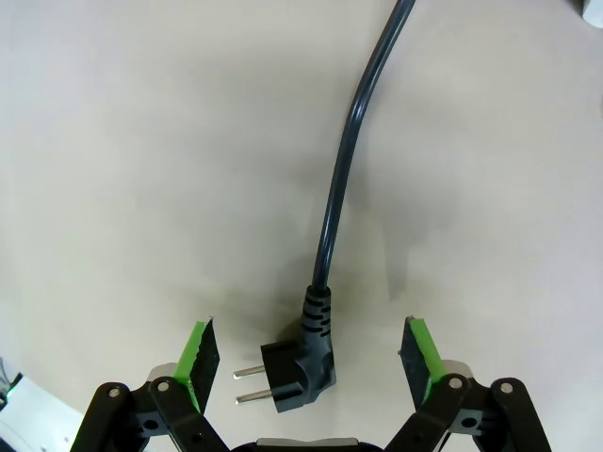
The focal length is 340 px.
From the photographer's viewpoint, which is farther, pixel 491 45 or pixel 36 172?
pixel 36 172

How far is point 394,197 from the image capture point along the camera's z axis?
0.490 feet

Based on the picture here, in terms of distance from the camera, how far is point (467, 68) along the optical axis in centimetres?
12.7

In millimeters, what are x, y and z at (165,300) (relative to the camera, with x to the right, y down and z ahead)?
(-77, 37, 180)

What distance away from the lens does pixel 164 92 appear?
0.477 feet

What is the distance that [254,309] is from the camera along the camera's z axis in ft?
0.57

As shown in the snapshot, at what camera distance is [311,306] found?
0.15m

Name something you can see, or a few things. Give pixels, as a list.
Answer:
- cable (332, 208)

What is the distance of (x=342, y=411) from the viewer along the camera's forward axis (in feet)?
0.63

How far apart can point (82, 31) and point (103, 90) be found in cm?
4.3

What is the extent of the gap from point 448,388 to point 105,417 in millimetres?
100

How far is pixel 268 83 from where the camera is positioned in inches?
5.51

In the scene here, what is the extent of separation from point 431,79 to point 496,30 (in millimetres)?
44

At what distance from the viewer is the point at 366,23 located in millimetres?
127

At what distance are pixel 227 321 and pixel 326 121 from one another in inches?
4.53

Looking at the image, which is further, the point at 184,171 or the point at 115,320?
the point at 115,320

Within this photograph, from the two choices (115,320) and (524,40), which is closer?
(524,40)

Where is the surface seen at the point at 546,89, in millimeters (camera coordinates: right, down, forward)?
(118, -70, 123)
